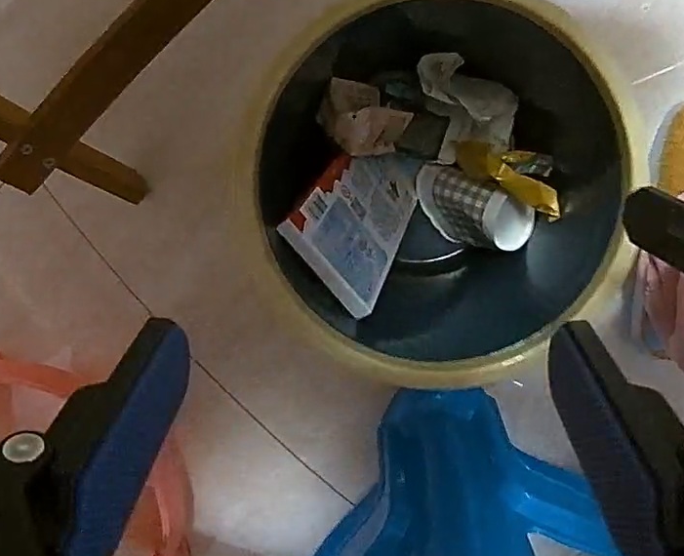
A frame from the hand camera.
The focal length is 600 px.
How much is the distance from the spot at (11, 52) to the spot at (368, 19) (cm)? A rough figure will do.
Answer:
53 cm
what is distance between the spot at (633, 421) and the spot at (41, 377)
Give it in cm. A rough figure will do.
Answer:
67 cm
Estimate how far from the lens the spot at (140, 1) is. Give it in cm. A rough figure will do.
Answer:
43 cm
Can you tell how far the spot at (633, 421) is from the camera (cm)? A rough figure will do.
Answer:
9 cm
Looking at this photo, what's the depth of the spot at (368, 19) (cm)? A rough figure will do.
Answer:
36 cm
